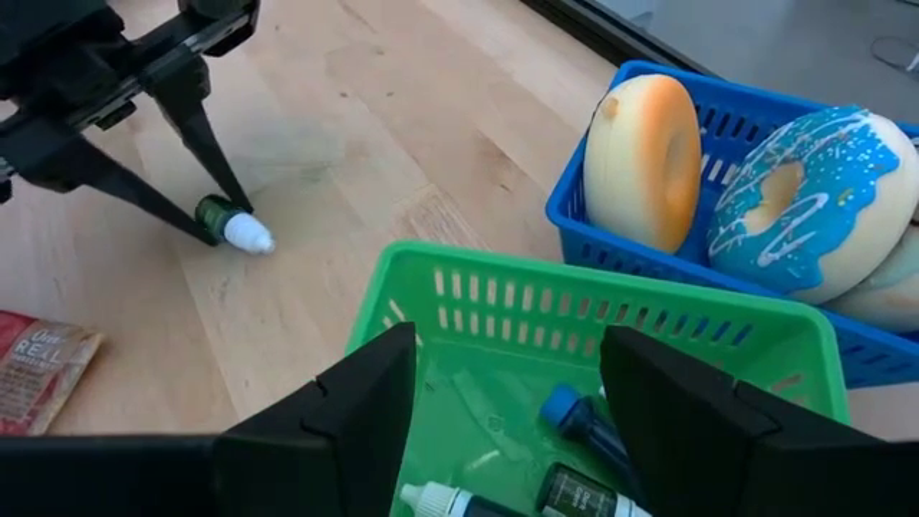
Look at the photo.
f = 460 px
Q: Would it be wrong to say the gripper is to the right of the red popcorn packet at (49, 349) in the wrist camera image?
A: No.
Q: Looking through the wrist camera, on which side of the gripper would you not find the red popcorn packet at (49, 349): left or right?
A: Right.
